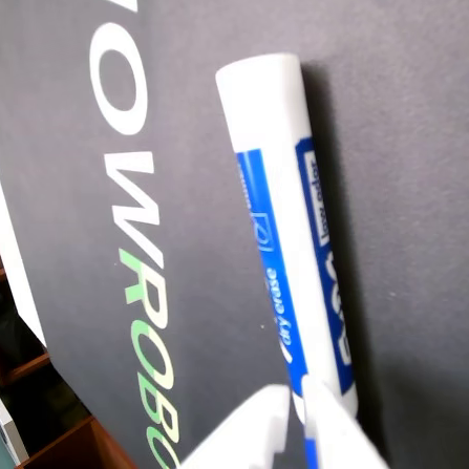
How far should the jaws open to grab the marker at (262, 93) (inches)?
Roughly 0.7 in
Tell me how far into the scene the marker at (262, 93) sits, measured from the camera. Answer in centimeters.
Roughly 7.6 cm
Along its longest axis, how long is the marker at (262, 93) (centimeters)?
Roughly 7.4 cm
